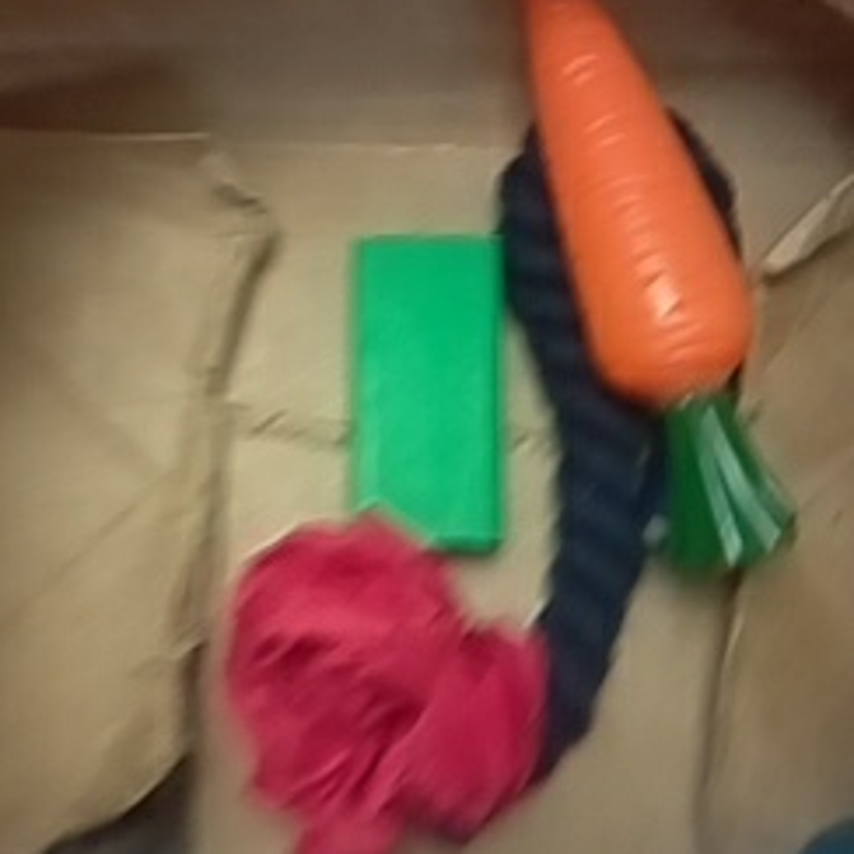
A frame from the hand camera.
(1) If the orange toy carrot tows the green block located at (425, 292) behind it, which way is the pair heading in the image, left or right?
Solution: right
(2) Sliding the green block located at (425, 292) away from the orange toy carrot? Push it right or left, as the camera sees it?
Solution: left
